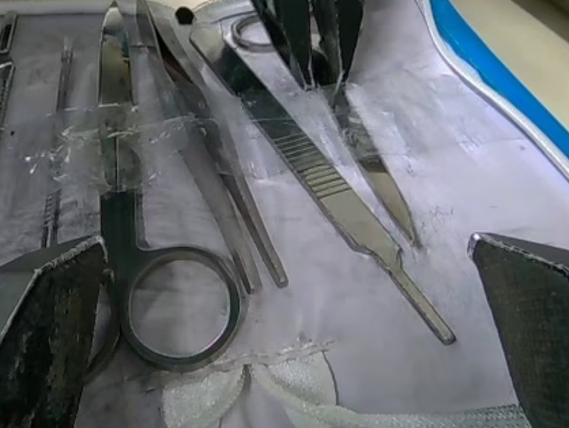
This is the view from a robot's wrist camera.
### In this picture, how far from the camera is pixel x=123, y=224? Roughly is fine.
11 cm, roughly.

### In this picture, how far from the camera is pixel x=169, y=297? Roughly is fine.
10 cm, roughly.

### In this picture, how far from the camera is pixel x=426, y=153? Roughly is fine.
13 cm, roughly.

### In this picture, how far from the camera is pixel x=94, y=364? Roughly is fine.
9 cm, roughly.

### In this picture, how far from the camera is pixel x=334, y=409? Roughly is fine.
9 cm, roughly.

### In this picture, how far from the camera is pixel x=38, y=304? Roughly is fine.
7 cm, roughly.

